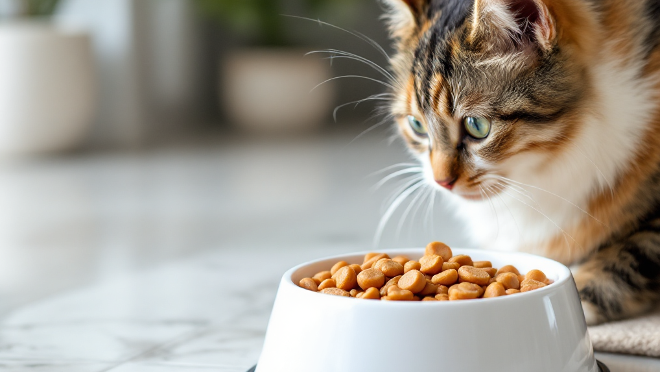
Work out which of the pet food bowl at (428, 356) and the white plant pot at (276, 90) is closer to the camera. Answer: The pet food bowl.
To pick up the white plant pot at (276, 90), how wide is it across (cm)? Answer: 16.6 cm.
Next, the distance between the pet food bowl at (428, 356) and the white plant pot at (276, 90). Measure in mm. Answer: 1431 mm.
